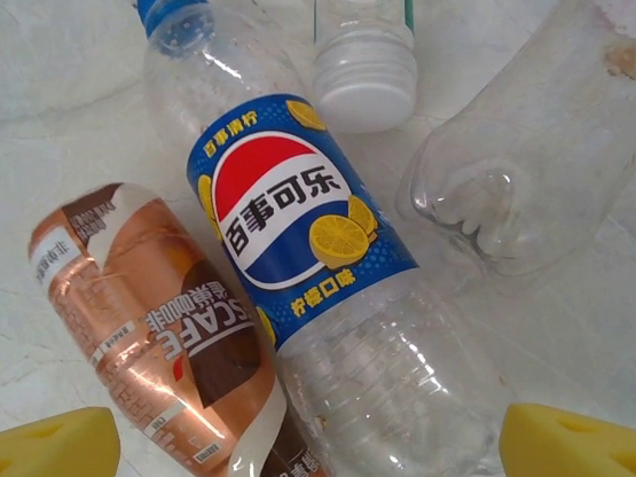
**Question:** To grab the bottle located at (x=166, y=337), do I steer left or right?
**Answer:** left

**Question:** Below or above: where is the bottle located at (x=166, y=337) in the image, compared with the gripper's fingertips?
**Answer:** above

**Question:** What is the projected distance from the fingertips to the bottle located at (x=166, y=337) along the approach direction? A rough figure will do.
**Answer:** ~5 centimetres

